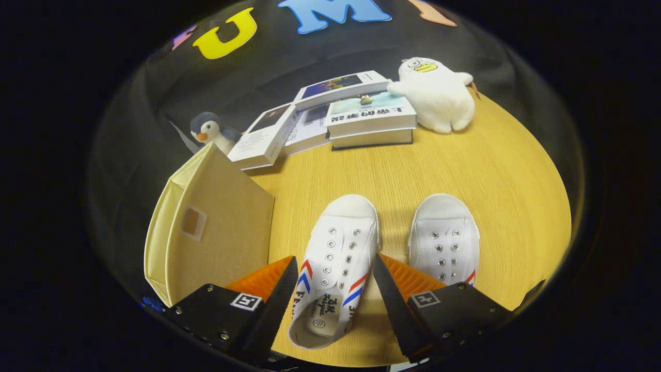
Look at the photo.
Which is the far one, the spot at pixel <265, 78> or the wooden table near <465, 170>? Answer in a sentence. From the camera's viewpoint, the farther of the spot at pixel <265, 78> and the wooden table near <465, 170> is the spot at pixel <265, 78>.
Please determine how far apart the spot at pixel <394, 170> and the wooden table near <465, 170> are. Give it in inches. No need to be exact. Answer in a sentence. From the spot at pixel <394, 170> to the wooden table near <465, 170> it is 5 inches.
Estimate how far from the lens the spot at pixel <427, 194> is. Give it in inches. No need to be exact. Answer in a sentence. From the lens, the spot at pixel <427, 194> is about 9 inches away.
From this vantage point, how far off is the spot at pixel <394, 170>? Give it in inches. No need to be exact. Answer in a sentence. The camera is separated from the spot at pixel <394, 170> by 11 inches.
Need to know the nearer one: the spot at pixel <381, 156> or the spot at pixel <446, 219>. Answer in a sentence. Depth-wise, of the spot at pixel <381, 156> and the spot at pixel <446, 219>, the nearer is the spot at pixel <446, 219>.
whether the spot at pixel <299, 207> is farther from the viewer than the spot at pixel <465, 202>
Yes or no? Yes
